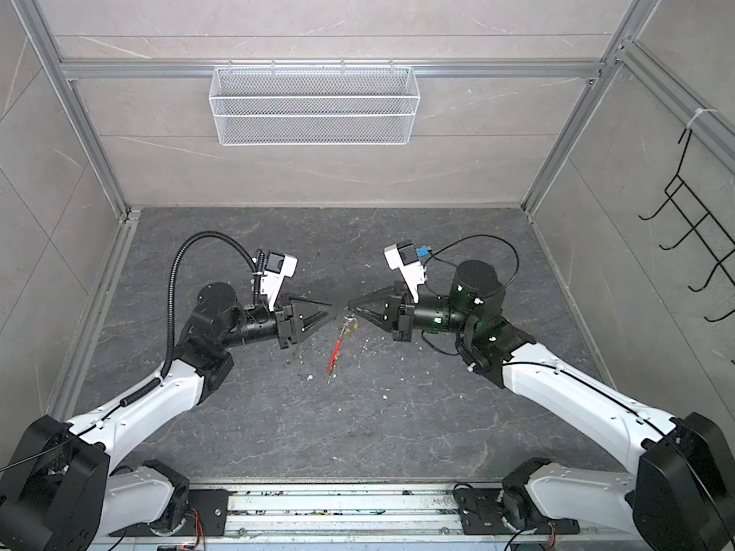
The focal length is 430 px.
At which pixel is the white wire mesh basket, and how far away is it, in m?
(290, 115), 0.948 m
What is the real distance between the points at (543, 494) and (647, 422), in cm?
24.1
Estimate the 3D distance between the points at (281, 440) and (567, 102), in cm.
99.5
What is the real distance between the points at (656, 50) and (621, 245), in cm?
39.4
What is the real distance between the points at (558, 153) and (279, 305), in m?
0.872
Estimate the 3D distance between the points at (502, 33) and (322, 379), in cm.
81.5
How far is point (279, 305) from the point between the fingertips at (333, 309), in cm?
10.0
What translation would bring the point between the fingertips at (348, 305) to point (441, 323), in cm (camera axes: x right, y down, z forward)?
14.3, 2.5, -3.0
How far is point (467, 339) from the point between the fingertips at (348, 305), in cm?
18.8
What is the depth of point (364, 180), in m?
1.202
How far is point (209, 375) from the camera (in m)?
0.612
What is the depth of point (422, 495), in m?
0.777
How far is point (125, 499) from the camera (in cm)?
53.6
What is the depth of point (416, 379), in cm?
90.7
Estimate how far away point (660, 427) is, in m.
0.442
